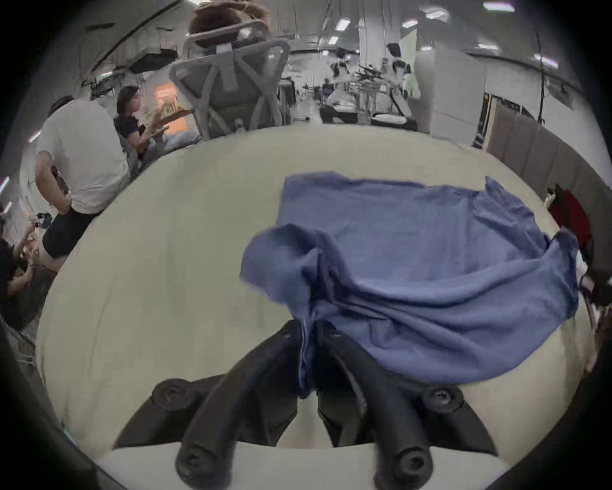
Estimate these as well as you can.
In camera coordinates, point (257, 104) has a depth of 27.6 inches.
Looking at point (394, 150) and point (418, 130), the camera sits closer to point (394, 150).
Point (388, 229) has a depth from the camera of 9.1 inches.
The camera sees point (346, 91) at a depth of 98.5 inches.
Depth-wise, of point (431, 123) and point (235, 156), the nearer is point (235, 156).
